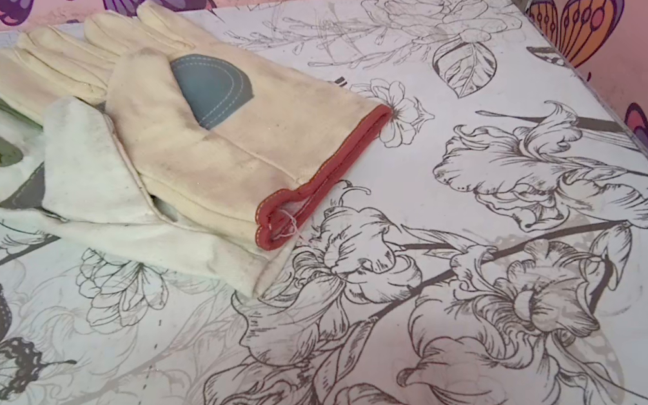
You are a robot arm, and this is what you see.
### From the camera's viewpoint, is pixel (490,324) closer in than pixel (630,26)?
Yes.

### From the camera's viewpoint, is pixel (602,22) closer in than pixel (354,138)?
No.

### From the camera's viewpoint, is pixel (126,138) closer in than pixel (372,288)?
No.

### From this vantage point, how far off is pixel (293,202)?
21.9 cm.

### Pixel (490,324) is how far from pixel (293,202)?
10.6 cm.

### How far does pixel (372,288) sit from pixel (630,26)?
28.1 cm.

